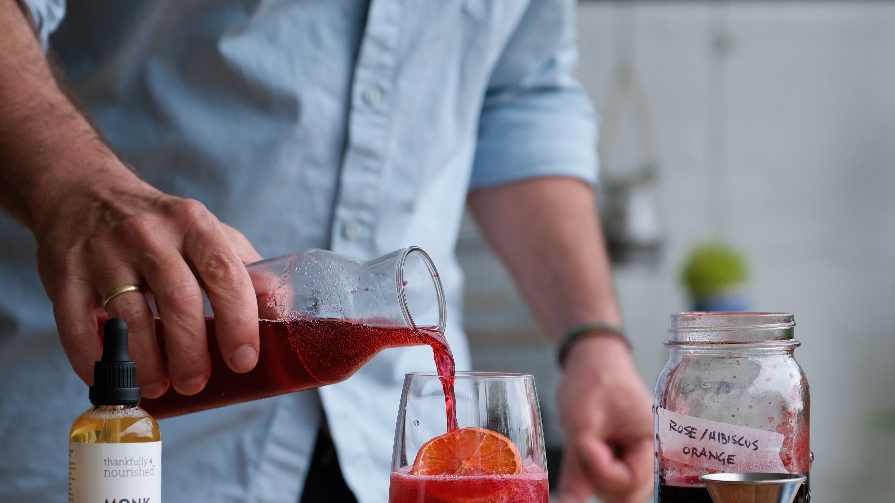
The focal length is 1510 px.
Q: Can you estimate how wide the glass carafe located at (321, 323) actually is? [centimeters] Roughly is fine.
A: 7
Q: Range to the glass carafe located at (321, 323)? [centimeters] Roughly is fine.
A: 81
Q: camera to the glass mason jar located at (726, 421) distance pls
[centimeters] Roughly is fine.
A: 82
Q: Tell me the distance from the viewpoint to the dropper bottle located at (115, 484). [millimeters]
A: 729
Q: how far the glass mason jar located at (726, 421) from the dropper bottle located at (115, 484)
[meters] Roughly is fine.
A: 0.33
